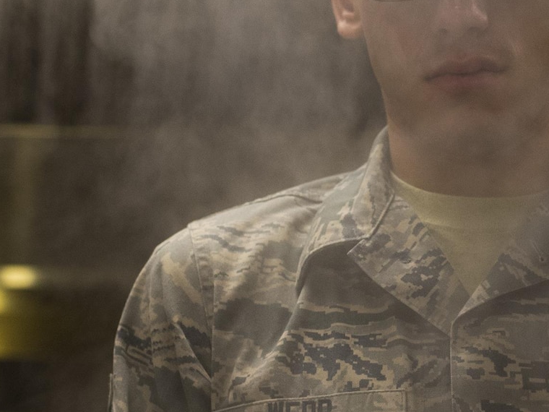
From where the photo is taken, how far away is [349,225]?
1019 mm

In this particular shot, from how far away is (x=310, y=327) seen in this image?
0.98m

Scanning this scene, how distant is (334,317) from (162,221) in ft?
3.73

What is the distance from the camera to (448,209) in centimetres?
103

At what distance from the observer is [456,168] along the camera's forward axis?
1.03m

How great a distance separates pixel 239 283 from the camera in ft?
3.33

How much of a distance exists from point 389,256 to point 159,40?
33.6 inches

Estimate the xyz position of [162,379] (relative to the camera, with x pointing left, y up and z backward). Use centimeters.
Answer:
(8, -13, -99)

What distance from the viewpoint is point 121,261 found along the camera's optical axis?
219 cm

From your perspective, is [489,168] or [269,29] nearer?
[489,168]

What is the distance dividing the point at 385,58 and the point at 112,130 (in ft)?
3.86

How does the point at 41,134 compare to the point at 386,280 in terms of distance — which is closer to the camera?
the point at 386,280

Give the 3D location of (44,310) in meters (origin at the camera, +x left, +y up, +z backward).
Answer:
(0.42, -0.19, -2.46)

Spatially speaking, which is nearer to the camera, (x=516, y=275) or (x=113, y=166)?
(x=516, y=275)

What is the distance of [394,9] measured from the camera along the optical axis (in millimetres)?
961

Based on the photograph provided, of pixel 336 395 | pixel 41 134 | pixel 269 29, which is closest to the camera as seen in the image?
pixel 336 395

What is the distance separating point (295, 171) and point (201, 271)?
2.74 ft

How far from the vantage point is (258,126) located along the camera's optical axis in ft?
5.96

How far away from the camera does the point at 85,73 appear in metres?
2.06

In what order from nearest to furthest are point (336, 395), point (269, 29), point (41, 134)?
point (336, 395), point (269, 29), point (41, 134)

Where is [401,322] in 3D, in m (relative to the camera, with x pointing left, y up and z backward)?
(-0.09, -0.09, -0.97)

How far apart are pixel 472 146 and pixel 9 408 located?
6.10 feet

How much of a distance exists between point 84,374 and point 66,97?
75 centimetres
